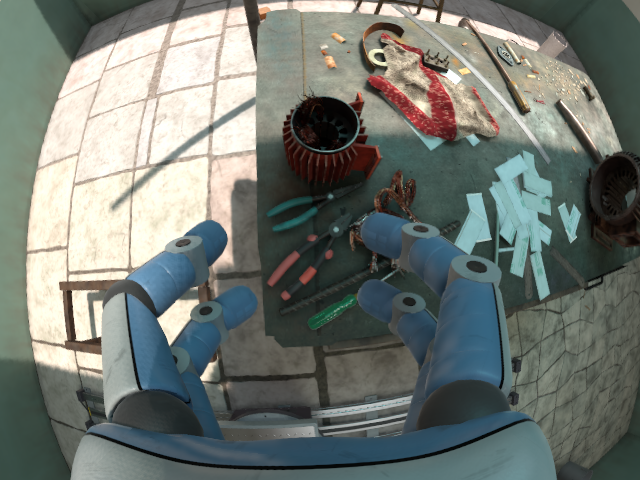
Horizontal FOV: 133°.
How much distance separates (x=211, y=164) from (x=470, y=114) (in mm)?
1201

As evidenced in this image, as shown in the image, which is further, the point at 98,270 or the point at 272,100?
the point at 98,270

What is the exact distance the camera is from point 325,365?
118.2cm

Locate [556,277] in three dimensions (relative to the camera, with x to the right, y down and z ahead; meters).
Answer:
(0.542, 0.086, 0.465)

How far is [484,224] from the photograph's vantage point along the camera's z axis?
18.58 inches

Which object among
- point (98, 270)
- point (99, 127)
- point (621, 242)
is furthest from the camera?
point (99, 127)

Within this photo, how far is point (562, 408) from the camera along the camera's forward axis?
3.819 feet

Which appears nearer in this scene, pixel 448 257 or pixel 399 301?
pixel 448 257

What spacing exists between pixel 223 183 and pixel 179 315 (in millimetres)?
682

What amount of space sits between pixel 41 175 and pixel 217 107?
149.7cm

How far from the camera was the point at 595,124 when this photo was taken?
55.5 centimetres

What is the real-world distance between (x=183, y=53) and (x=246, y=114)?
0.790 metres

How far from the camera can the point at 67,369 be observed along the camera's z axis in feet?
3.527

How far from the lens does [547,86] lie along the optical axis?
0.555 meters

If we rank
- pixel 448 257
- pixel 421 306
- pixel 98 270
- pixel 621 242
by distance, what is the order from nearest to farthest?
1. pixel 448 257
2. pixel 421 306
3. pixel 621 242
4. pixel 98 270

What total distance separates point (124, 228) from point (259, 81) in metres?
1.209

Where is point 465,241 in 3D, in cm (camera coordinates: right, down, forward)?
(27.0, 0.3, 46.4)

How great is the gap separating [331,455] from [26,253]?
2.381 meters

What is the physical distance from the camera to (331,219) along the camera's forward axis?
18.09 inches

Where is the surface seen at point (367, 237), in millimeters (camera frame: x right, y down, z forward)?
(21, -1, 121)

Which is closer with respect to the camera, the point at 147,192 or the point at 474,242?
the point at 474,242

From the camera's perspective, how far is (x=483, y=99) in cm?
52.0

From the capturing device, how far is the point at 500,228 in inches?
18.61
